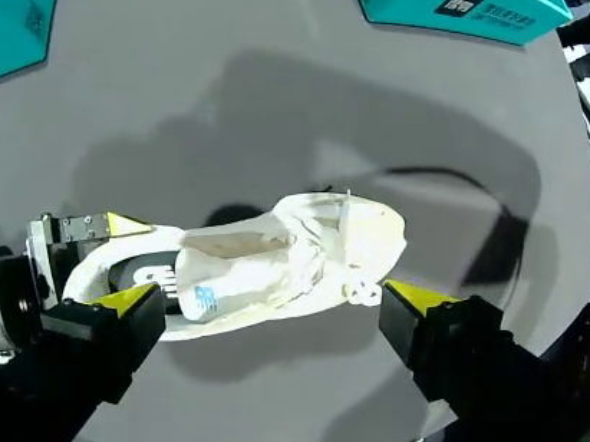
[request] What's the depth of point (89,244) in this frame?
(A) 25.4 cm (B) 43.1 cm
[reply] A
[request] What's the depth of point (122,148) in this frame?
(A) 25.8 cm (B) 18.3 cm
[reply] A
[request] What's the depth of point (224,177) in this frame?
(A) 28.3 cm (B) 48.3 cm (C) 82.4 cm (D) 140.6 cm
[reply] A
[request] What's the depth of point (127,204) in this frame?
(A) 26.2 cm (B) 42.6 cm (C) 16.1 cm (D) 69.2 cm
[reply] A
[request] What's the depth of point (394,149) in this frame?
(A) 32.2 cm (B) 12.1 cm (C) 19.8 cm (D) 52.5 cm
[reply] A
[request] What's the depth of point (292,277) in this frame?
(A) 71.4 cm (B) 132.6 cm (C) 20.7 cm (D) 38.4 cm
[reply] C
